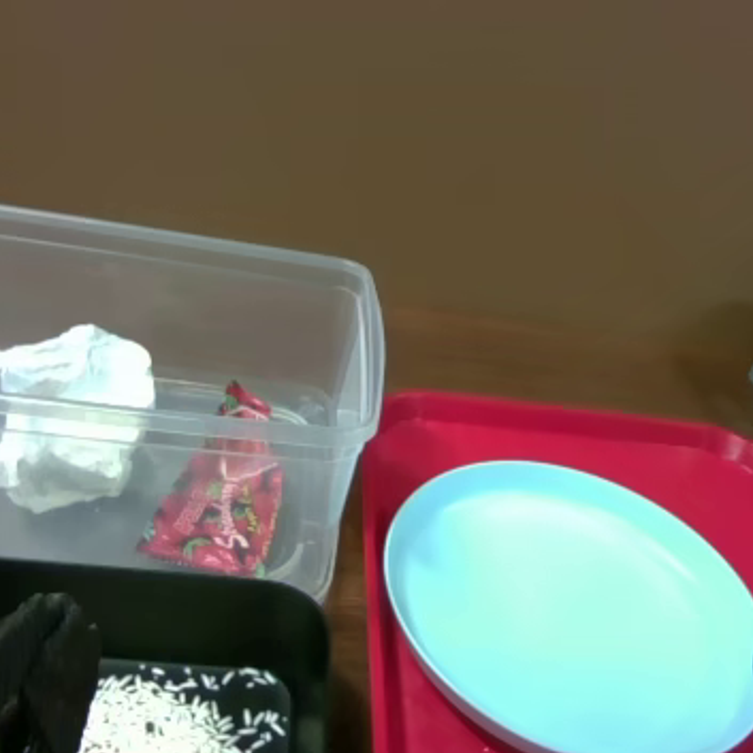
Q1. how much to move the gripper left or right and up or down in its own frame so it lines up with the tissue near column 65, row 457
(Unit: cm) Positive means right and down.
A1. (-16.8, 9.8)

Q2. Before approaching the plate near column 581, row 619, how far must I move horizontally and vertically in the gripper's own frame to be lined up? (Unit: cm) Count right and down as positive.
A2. (7.5, 17.8)

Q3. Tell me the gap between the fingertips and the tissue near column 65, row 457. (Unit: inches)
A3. 11.0

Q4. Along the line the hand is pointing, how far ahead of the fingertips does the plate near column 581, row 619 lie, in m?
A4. 0.181

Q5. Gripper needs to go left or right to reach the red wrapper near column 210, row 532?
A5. left

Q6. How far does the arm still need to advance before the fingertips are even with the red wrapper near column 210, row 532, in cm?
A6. 18.6

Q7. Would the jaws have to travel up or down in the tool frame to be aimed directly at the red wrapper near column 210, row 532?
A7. down

